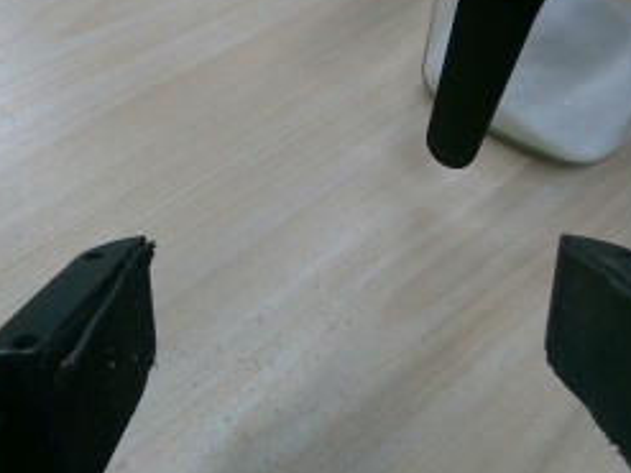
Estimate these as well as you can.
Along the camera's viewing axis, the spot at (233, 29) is 8.9 inches out.
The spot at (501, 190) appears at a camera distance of 7.0 inches.
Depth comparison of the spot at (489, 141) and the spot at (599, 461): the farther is the spot at (489, 141).
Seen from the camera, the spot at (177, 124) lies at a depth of 7.7 inches.
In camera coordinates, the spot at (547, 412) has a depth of 5.4 inches.
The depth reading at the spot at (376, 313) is 6.0 inches.
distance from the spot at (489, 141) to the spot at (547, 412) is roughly 3.6 inches
